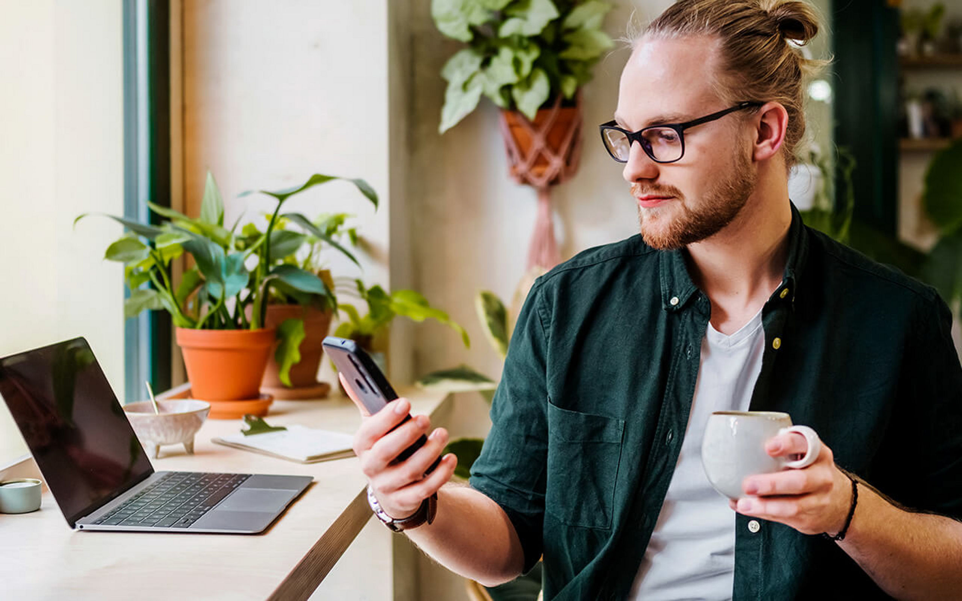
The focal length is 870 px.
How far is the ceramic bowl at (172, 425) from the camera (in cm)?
150.6
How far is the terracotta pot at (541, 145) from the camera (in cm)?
237.5
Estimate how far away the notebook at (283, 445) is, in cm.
162.8
